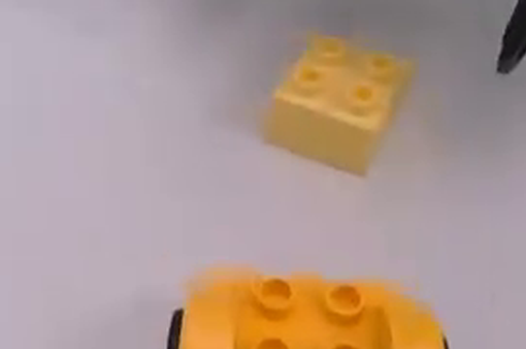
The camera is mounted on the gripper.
**What's the range from the camera to the small yellow block at (x=334, y=103)?**
The depth is 22.1 cm.

**Across, is the small yellow block at (x=334, y=103) bigger than 7 cm? Write 1 for yes and 0 for no.**
0

